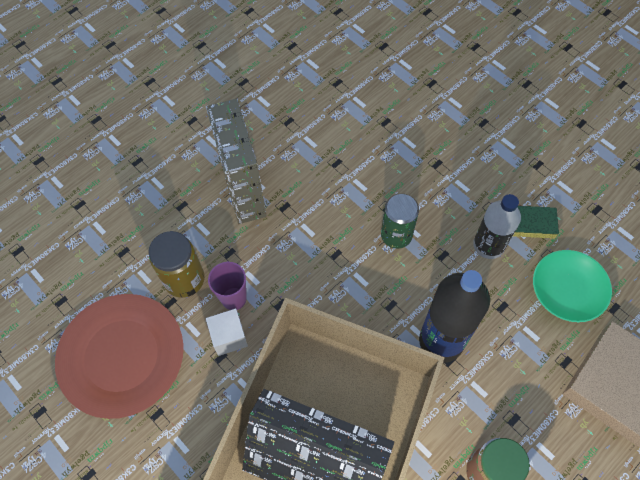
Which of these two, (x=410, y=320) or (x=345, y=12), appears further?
(x=345, y=12)

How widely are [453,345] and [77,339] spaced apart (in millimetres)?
713

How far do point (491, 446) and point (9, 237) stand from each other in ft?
3.405

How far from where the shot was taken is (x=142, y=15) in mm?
1688

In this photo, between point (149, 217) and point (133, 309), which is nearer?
point (133, 309)

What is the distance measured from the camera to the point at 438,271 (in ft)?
4.534

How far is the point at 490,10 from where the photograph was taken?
1.680 metres

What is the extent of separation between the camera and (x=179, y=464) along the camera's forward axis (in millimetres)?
1227

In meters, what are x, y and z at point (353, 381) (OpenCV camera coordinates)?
(0.063, 0.266, 1.284)

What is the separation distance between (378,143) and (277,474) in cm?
73.7

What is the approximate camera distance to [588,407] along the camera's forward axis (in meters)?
1.240

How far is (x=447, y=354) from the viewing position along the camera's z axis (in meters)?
1.250

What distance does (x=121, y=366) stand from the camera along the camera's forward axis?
1302mm

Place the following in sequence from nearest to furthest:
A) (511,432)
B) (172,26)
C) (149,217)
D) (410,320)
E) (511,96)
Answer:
(511,432) < (410,320) < (149,217) < (511,96) < (172,26)

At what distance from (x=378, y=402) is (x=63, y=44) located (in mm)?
1130

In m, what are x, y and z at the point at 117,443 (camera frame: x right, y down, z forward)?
(-0.369, 0.371, 1.244)

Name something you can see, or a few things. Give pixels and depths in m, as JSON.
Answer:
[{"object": "bottle", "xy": [497, 227], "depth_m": 1.277}, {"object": "sponge", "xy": [537, 222], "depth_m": 1.398}]

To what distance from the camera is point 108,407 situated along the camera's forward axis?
126.0 centimetres
